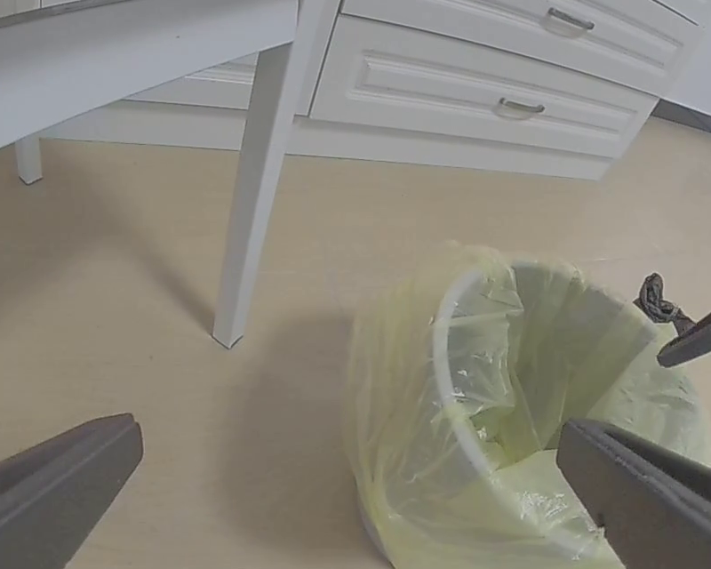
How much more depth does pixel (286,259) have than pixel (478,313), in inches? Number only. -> 11.1
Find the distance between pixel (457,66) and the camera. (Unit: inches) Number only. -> 27.3
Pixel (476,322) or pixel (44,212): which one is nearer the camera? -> pixel (476,322)
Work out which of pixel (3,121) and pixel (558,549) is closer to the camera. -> pixel (3,121)
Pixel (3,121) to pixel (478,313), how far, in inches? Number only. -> 11.8
